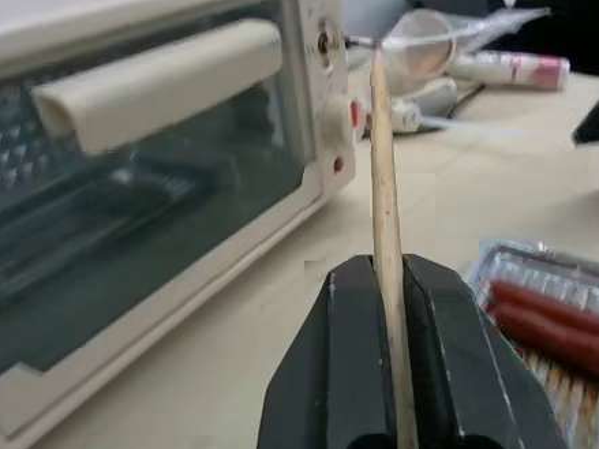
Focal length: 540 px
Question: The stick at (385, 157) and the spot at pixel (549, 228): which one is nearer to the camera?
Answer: Depth-wise, of the stick at (385, 157) and the spot at pixel (549, 228), the nearer is the stick at (385, 157).

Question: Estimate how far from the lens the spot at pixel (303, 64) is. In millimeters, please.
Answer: The depth of the spot at pixel (303, 64) is 338 mm.

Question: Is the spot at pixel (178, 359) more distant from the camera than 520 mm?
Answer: No.

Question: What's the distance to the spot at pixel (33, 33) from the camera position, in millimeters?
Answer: The depth of the spot at pixel (33, 33) is 202 mm.

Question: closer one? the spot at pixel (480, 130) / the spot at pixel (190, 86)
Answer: Between the spot at pixel (190, 86) and the spot at pixel (480, 130), the nearer to the camera turns out to be the spot at pixel (190, 86).

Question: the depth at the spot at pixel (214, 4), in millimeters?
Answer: Measured from the camera, the spot at pixel (214, 4) is 256 mm away.

